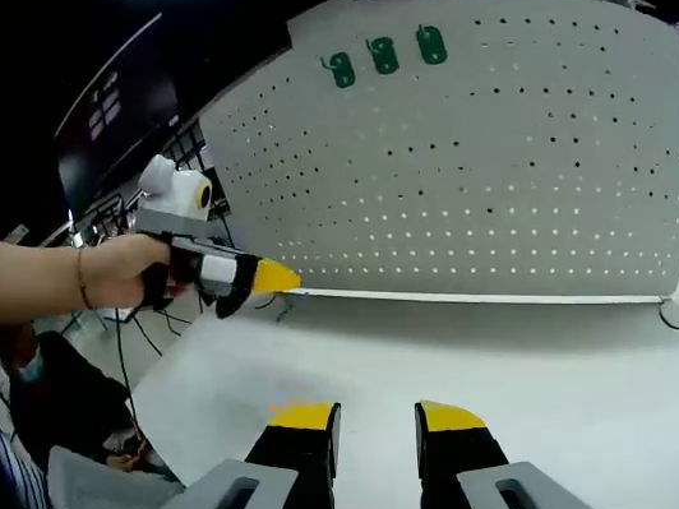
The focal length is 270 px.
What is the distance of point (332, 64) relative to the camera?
255mm

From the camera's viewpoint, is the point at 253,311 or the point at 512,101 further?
the point at 253,311

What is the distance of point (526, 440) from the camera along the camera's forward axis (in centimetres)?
14.4

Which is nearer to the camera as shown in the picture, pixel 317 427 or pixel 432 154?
pixel 317 427

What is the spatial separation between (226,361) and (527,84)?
0.53 meters

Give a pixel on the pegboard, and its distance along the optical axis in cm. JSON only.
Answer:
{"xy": [497, 156], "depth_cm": 22.6}

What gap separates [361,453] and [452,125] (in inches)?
13.03

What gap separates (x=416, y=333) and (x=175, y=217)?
29.8cm

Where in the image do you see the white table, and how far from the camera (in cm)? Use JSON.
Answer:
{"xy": [562, 371], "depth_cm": 18.1}

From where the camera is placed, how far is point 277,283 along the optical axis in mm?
248

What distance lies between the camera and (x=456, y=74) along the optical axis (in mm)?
203

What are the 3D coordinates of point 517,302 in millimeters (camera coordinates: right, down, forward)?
(228, 60, 289)

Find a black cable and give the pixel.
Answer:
(666, 320)

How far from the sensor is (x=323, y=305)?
439 mm

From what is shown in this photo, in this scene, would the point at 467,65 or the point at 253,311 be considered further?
the point at 253,311

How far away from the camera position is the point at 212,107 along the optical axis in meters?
0.37

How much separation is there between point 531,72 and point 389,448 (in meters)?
0.38

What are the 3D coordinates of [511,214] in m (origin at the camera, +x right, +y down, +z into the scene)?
(0.183, -0.047, 0.247)

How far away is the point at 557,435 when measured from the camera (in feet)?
0.43

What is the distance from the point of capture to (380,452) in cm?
19.3
